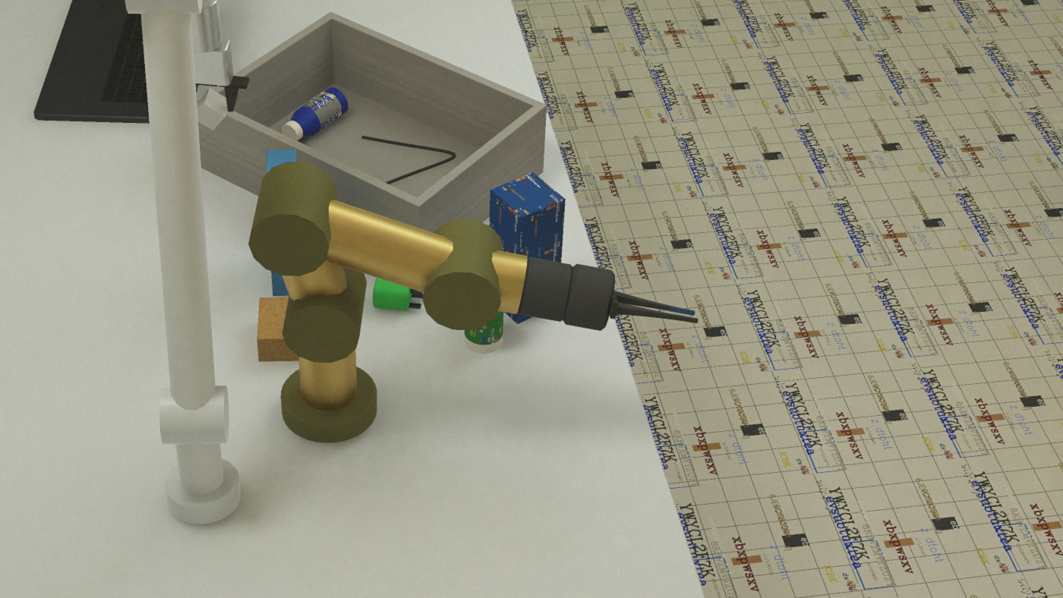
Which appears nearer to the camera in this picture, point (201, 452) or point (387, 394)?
point (201, 452)

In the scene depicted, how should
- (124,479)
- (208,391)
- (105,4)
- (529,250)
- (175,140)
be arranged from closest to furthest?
(175,140) < (208,391) < (124,479) < (529,250) < (105,4)

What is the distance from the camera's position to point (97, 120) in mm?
2758

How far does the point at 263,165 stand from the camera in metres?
2.60

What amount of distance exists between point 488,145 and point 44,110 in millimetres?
705

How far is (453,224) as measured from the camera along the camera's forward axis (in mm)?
2184

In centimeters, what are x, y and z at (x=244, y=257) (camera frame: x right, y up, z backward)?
(-39.6, 5.7, -253.6)

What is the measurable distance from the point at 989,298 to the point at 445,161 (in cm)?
146.5

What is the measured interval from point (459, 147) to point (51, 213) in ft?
1.97

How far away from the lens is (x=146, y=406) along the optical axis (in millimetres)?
2307

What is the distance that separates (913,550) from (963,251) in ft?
2.84

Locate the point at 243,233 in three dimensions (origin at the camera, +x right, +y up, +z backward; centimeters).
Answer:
(-40.3, 9.2, -257.6)

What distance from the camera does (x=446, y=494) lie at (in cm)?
221.4

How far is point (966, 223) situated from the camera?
3.90 m

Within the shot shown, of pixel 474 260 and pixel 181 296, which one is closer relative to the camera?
pixel 181 296

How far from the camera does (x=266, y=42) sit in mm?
2946

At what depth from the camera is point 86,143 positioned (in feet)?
8.93

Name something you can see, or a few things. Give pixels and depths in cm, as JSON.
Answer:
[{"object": "block", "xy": [211, 108], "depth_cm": 234.0}]
